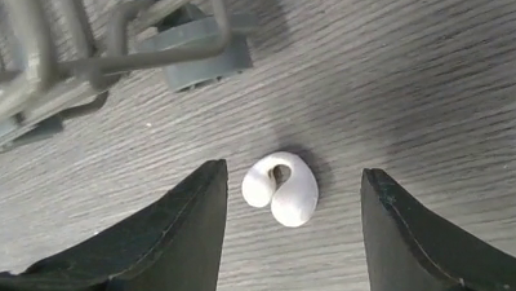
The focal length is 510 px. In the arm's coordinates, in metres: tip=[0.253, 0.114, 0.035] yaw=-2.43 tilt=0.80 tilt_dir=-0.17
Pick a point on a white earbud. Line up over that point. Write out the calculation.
White earbud: pixel (292, 203)
Spot straight below the gripper: (329, 161)
Gap right in the picture ≈ -0.007 m
Gap up in the picture ≈ -0.013 m
Picture right, in the arm's axes = (cos(yaw), sin(yaw)) = (cos(-2.43), sin(-2.43)) = (-0.757, -0.653)
Picture up, in the arm's axes = (-sin(yaw), cos(yaw)) = (0.653, -0.757)
Move = gap right × picture right + gap up × picture up = -0.007 × (-0.757, -0.653) + (-0.013) × (0.653, -0.757) = (-0.003, 0.014) m
New position = tip + move = (0.253, 0.114) + (-0.003, 0.014) = (0.250, 0.128) m
Distance to move = √((-0.003)² + 0.014²) = 0.014 m
Lined up to begin with (within 0.02 m)? 0.014 < 0.02, so yes
